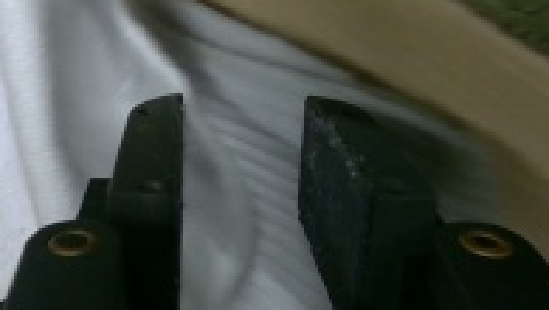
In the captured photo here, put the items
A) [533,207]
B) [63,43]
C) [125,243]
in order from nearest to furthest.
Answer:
1. [125,243]
2. [63,43]
3. [533,207]

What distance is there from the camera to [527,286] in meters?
0.068

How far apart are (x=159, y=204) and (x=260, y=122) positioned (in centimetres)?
5.6

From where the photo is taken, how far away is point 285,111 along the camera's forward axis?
13.2 centimetres

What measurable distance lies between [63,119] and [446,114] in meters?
0.081

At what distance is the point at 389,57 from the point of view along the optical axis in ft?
0.457

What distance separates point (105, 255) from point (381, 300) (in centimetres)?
3.5

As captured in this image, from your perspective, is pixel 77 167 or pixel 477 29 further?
pixel 477 29

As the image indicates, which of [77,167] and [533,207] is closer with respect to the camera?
[77,167]

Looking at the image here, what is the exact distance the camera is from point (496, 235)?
7.7 cm

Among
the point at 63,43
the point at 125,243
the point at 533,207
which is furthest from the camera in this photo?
the point at 533,207

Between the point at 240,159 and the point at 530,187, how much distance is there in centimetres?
6.1

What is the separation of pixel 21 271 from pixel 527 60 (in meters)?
0.114

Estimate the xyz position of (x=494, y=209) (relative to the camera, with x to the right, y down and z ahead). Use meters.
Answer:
(0.045, 0.011, 0.137)

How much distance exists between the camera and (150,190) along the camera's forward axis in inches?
2.93

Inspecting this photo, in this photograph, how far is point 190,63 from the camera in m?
0.133

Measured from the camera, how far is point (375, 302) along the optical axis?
81mm

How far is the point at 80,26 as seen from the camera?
117 millimetres

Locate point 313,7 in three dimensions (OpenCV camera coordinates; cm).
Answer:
(0.9, -3.4, 14.0)

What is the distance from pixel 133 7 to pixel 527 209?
0.094 meters

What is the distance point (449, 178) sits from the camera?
5.41 inches

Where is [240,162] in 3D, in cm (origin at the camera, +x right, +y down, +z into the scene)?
(-0.7, 0.1, 12.6)
